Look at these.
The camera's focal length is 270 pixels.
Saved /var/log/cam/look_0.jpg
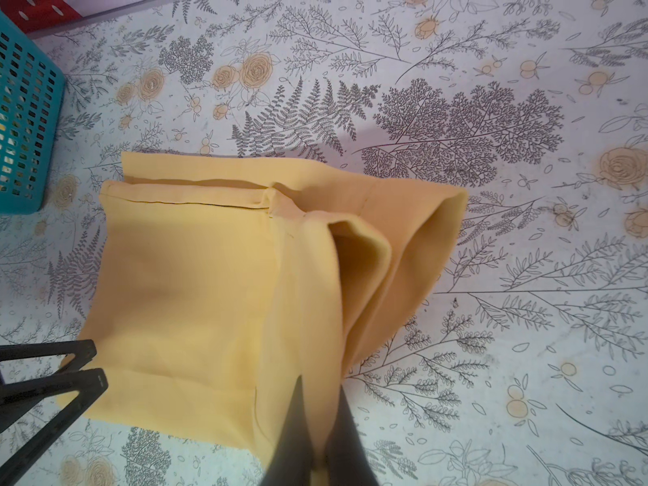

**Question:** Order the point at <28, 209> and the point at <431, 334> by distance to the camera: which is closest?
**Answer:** point at <431, 334>

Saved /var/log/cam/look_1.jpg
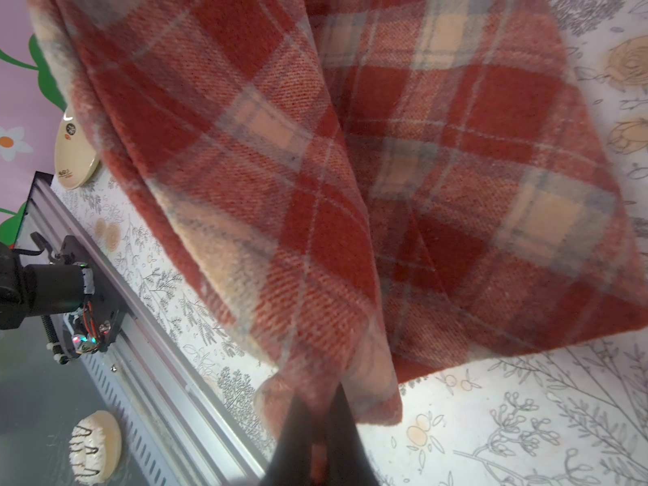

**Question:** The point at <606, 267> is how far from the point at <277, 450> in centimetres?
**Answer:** 17.1

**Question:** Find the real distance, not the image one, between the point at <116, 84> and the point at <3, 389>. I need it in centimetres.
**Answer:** 76.1

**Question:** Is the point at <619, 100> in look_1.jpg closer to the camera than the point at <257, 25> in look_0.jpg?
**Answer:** Yes

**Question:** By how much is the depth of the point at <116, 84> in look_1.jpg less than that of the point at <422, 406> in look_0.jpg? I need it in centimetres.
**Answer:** 13.0

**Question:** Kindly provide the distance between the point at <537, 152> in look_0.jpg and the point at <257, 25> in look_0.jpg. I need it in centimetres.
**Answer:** 30.5

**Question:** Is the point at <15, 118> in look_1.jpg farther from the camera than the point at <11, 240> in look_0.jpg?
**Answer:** Yes

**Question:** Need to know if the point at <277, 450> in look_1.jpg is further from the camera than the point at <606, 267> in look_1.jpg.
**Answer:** No

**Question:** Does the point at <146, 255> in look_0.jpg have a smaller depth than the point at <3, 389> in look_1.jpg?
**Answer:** Yes

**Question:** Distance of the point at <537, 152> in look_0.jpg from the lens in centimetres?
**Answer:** 21.4

